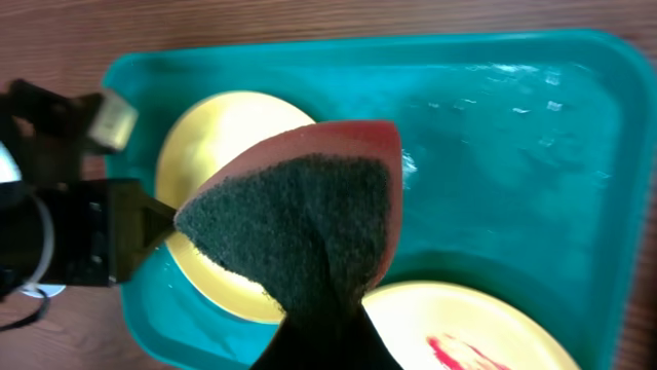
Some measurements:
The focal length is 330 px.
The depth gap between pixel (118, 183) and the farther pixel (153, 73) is 0.092 m.
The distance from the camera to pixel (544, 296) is 0.217 m.
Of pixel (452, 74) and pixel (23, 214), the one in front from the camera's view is pixel (23, 214).
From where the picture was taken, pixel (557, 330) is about 0.217 m away.
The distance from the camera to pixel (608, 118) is 0.191 m.
